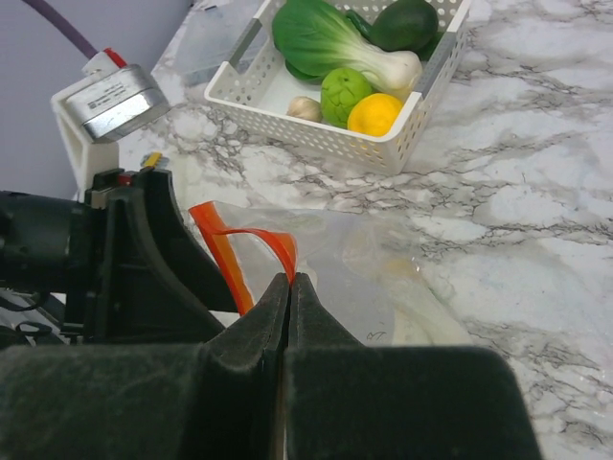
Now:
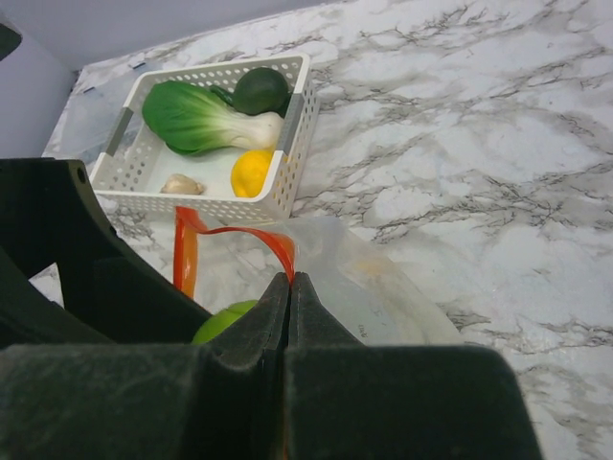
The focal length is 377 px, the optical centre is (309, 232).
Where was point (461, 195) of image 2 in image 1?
[602, 216]
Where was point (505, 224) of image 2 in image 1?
out of view
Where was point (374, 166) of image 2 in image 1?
[501, 156]
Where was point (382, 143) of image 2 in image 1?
[519, 132]
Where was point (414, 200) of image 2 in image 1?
[540, 207]
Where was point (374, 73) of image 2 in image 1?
[531, 46]
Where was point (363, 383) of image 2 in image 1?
on the gripper
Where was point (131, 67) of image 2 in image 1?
out of view
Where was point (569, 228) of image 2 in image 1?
out of view
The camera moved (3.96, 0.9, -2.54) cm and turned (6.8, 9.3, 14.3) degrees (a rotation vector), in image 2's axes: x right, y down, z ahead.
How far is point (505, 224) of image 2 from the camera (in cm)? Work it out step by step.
Same point in image 1: out of view, so can't triangulate
Estimated depth ≈ 37.9 cm
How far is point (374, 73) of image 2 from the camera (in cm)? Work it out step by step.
Same point in image 1: (531, 46)
Lens distortion: small
With the camera's turn undone = (531, 46) rotated by (-6.8, -9.3, -14.3) degrees = (407, 73)
Disparity in x = 407 - 374 = 33 px
Pixels from centre = 407 - 309 = 98 px
Depth = (focal length * move right - pixels from centre * move ahead) / disparity = (377 * 3.96 - 98 * (-2.54)) / 33 = (1492.92 - (-248.92)) / 33 = 1741.84 / 33 = 52.8 cm
